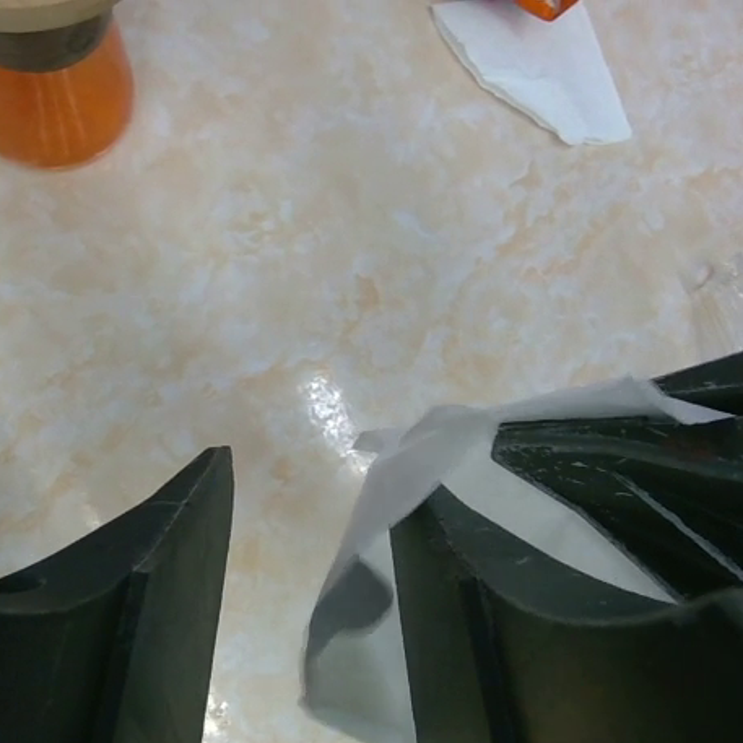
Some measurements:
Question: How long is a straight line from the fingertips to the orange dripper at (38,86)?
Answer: 22.1 cm

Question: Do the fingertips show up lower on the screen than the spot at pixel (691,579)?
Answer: no

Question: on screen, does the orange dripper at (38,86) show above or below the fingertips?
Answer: above

